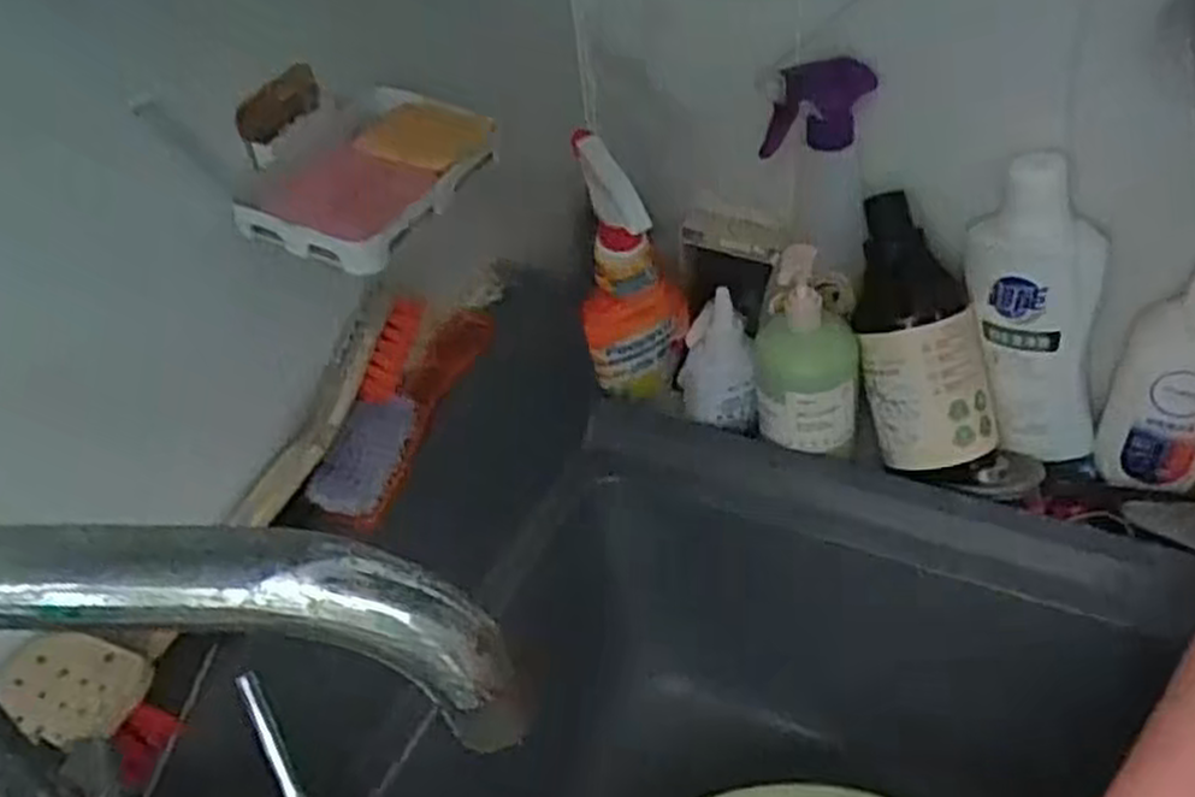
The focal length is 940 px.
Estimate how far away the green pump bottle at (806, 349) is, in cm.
68.8
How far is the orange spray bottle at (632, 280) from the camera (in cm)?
70.4
